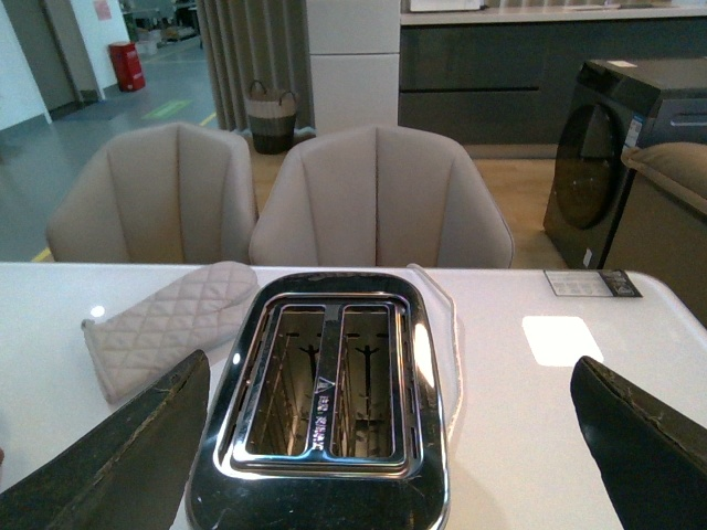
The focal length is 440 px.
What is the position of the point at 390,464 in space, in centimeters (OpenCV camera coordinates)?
(2.1, 11.0, 24.8)

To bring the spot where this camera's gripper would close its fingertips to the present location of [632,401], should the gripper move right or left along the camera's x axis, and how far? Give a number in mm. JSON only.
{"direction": "right", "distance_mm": 44}

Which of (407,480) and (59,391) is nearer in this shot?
(407,480)

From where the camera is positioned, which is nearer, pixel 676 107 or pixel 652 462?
pixel 652 462

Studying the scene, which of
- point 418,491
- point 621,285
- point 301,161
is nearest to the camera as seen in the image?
point 418,491

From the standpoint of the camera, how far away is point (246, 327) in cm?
35.3

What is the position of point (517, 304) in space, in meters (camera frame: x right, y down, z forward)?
(0.254, 0.053, 0.679)

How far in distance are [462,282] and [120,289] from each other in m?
0.566

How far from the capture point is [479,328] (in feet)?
2.075

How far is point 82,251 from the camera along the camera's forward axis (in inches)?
36.75

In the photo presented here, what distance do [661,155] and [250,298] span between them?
1.417 m

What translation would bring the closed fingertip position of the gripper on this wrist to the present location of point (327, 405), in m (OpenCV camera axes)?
(-0.025, 0.065, 0.184)

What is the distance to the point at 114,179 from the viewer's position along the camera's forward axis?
95.7 cm

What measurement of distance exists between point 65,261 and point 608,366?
1.014 m

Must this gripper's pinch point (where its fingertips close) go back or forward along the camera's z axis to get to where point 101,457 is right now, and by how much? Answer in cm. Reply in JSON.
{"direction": "back", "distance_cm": 3.4}

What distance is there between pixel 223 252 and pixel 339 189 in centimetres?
27.3

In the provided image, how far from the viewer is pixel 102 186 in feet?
3.103

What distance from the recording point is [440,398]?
294mm

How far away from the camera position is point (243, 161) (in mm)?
908

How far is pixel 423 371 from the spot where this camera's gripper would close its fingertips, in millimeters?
219

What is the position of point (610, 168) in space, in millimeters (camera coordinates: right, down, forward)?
(1008, -400, 1713)

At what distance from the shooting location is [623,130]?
5.343 feet

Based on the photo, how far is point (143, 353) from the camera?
54.5 cm

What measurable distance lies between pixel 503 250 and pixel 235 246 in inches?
20.26

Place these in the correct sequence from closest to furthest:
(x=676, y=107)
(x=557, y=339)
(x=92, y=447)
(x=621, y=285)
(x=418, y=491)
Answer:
1. (x=92, y=447)
2. (x=418, y=491)
3. (x=557, y=339)
4. (x=621, y=285)
5. (x=676, y=107)

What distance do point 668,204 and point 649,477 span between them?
163.6cm

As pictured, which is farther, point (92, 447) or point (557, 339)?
point (557, 339)
